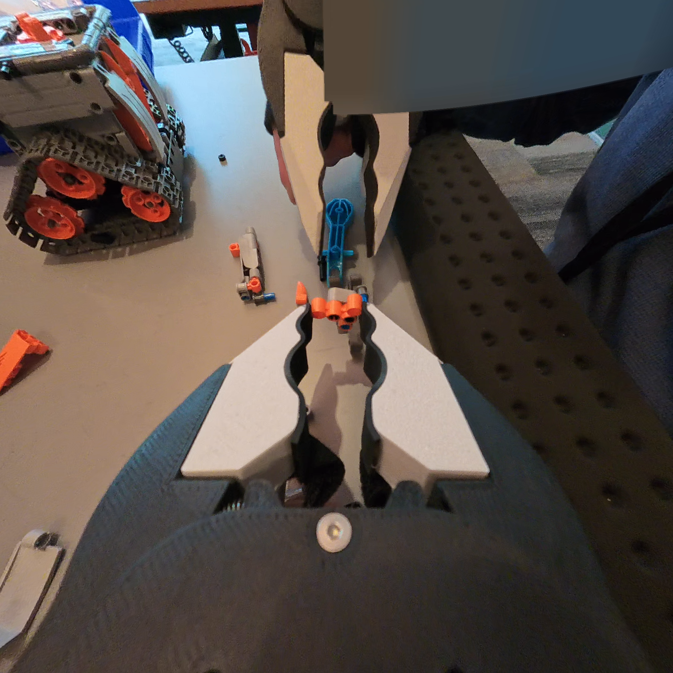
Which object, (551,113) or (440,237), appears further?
(551,113)

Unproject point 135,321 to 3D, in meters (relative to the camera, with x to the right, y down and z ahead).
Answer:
(-0.152, -0.012, 0.214)

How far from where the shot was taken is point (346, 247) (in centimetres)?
24.2

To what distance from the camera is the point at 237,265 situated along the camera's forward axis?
238mm

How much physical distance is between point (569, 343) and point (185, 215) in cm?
32.6

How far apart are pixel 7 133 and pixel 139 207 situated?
0.276 feet

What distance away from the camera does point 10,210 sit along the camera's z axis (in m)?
0.211

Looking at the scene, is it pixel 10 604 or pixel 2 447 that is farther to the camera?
pixel 2 447

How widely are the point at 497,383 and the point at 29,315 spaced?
33.8 cm

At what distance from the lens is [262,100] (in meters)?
0.381

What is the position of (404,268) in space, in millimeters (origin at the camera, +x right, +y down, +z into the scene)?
(55, -55, 228)

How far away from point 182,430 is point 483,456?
0.074 meters

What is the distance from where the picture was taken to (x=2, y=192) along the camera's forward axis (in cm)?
30.1

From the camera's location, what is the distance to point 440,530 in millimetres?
49

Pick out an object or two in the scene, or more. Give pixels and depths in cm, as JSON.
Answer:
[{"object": "small grey-and-orange sub-assembly", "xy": [251, 265], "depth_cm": 21.7}, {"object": "grey table", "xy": [127, 364], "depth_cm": 19.7}, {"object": "tiny black bush", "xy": [222, 158], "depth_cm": 31.0}, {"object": "tracked toy vehicle", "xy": [91, 145], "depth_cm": 21.0}]

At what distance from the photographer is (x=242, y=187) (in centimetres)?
29.0

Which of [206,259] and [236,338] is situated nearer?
[236,338]

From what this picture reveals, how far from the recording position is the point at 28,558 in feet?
0.465
